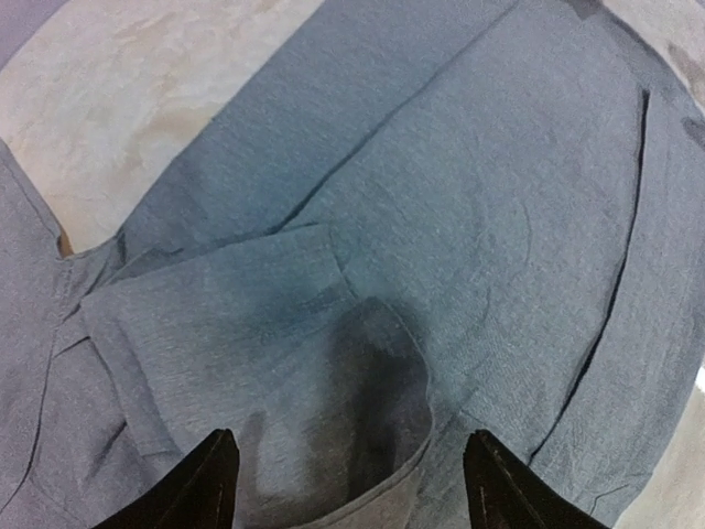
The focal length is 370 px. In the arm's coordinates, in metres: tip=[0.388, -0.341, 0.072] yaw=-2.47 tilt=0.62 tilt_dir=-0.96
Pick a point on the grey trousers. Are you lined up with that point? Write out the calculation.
Grey trousers: pixel (430, 237)
Where the gripper would land if lowered vertically: (344, 409)
Offset right in the picture ≈ 0.039 m
Offset up in the picture ≈ 0.076 m
Picture right, in the arm's axes = (cos(yaw), sin(yaw)) = (cos(-2.47), sin(-2.47)) = (-0.783, -0.622)
Picture up, in the arm's axes = (-sin(yaw), cos(yaw)) = (0.622, -0.783)
Move = offset right × picture right + offset up × picture up = 0.039 × (-0.783, -0.622) + 0.076 × (0.622, -0.783) = (0.017, -0.084) m
New position = tip + move = (0.388, -0.341) + (0.017, -0.084) = (0.405, -0.425) m
Distance to move = √(0.017² + (-0.084)²) = 0.086 m
Lined up (within 0.02 m)? 0.086 ≥ 0.02, so no
